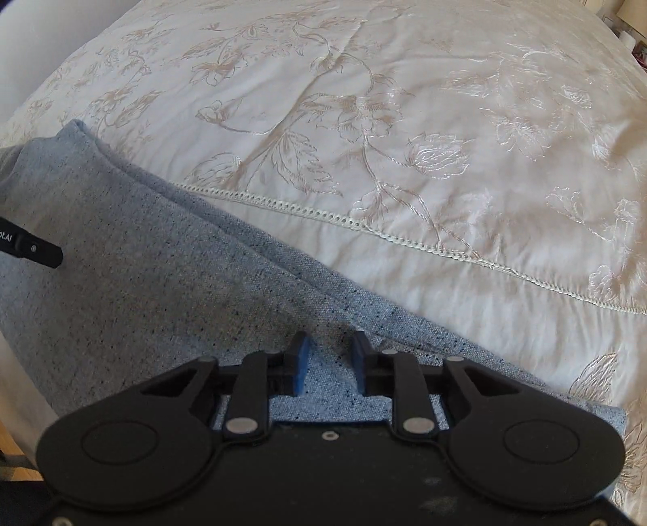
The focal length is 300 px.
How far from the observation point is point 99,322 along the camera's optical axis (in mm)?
149

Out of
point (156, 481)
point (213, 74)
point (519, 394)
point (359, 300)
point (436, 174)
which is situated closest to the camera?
point (156, 481)

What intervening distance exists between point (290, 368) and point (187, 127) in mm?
221

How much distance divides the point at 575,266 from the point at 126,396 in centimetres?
24.1

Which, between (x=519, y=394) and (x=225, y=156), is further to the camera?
(x=225, y=156)

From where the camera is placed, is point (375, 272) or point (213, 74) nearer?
point (375, 272)

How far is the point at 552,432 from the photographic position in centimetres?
4.5

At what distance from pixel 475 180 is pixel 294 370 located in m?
0.169

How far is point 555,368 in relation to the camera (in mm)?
133

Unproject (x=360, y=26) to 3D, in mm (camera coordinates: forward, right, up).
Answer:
(266, 34, 286)

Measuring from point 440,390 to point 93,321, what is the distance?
20.1 centimetres

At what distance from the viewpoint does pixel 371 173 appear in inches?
7.26

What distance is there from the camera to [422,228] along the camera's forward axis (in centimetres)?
16.9

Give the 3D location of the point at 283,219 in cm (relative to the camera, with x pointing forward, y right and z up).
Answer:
(17.3, -2.8, 2.9)

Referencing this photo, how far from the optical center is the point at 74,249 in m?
0.169

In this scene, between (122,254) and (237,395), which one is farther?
(122,254)

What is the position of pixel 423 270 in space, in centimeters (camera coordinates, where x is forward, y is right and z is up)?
(15.9, 5.0, 0.0)

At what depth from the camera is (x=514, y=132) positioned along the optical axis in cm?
20.1

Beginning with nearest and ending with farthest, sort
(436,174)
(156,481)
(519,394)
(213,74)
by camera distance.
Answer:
(156,481)
(519,394)
(436,174)
(213,74)

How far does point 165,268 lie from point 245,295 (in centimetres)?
5.5

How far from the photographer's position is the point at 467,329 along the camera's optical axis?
145 mm

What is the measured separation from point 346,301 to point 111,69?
497 mm

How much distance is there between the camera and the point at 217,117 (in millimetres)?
213
